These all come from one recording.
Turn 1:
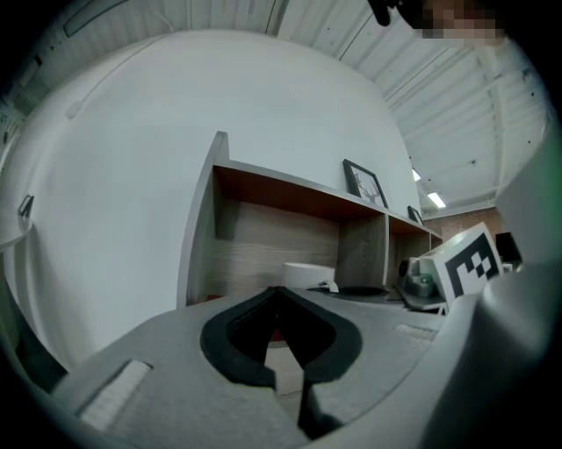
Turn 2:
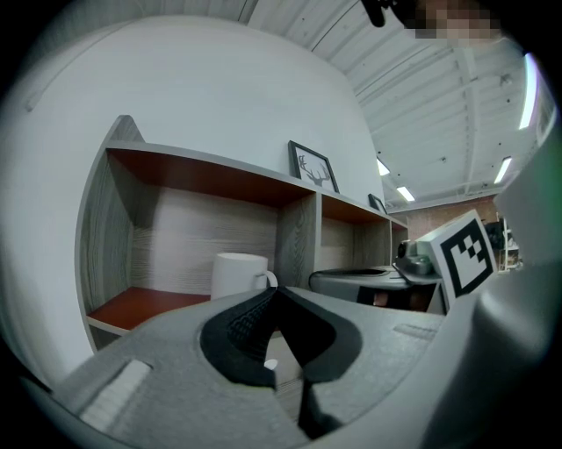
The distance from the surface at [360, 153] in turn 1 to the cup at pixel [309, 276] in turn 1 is 50.5 cm.
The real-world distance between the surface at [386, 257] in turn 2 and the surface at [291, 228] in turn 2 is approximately 32.2 cm.
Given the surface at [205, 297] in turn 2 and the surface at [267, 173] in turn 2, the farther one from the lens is the surface at [205, 297] in turn 2.
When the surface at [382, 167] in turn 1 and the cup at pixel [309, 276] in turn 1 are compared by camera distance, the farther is the surface at [382, 167] in turn 1.
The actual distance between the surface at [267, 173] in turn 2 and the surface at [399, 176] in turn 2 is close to 360.4 cm.
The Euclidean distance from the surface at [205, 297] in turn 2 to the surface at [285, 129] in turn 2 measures 48.9 cm.
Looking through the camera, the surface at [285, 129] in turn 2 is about 36.3 cm away.
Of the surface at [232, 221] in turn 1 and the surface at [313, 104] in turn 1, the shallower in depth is the surface at [232, 221] in turn 1.
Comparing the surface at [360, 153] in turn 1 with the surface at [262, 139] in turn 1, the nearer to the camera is the surface at [262, 139] in turn 1.
